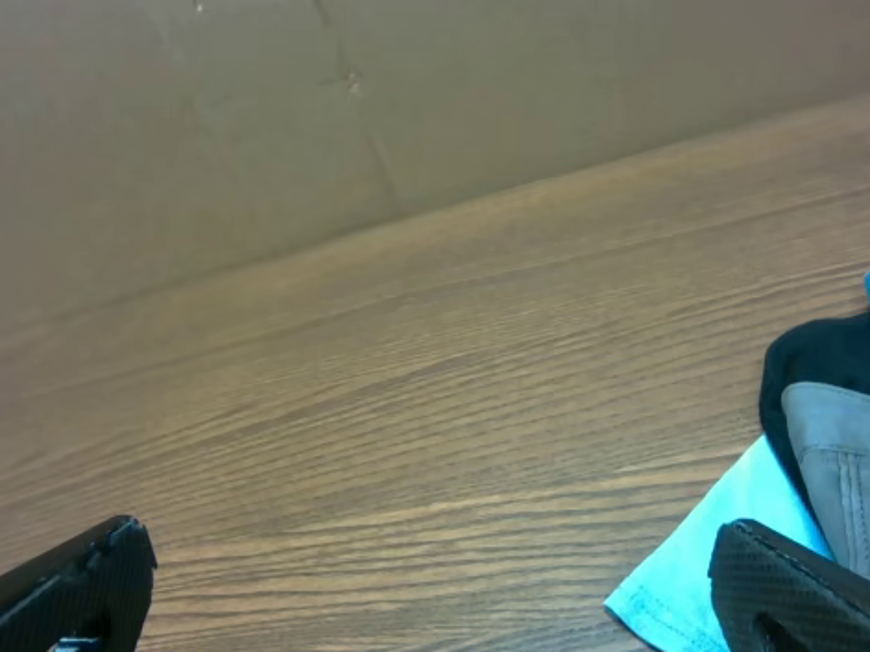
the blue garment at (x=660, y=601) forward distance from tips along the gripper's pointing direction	9.7 centimetres
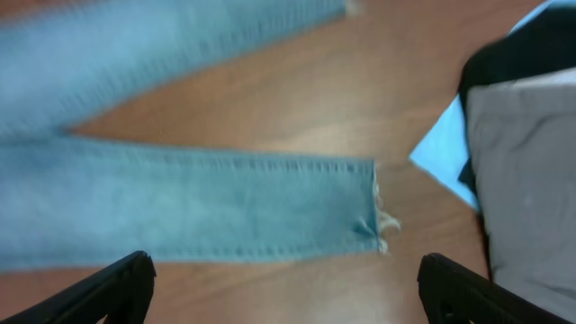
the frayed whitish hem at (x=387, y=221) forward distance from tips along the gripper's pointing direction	27.2 centimetres
